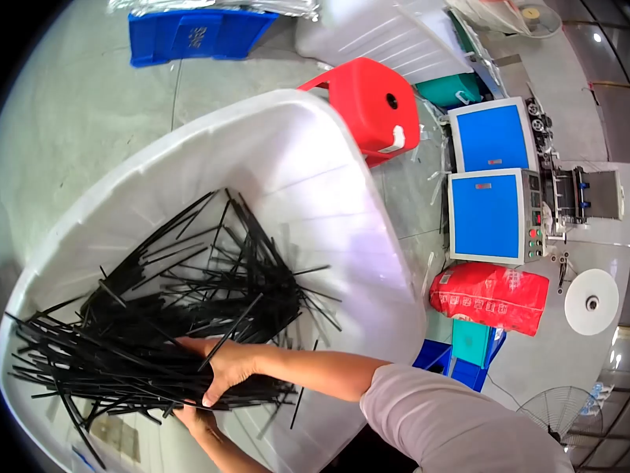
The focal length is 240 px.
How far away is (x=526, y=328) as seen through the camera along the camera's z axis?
781 millimetres

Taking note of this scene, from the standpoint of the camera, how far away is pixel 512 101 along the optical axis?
80.1 cm

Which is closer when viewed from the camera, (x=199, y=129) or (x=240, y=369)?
(x=199, y=129)

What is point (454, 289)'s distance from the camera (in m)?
1.101

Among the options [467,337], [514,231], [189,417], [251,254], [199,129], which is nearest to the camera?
[199,129]

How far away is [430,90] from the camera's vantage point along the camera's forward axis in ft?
3.645

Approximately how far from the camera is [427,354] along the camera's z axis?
2.996 feet

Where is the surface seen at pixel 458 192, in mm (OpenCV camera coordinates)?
(701, -229, 1034)

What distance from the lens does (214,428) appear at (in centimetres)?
27.9

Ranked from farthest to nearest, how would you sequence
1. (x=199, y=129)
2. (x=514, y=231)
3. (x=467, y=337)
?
(x=467, y=337), (x=514, y=231), (x=199, y=129)

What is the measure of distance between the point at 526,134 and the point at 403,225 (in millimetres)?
845

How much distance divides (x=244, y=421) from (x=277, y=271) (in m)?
0.425

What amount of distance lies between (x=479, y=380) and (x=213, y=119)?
2131mm

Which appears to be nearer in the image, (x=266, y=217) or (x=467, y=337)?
(x=266, y=217)

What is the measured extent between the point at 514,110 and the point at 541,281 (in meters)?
0.885

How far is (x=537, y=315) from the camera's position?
747 mm

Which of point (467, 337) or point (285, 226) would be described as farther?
point (467, 337)

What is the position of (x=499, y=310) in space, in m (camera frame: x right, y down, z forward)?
(0.905, 0.355, 0.896)

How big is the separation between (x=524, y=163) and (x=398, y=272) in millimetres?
1093

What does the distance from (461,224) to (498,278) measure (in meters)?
0.340

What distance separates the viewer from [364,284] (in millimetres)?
489

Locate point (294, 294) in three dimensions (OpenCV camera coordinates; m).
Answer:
(-0.061, 0.167, 0.695)

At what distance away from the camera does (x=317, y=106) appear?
0.284 metres
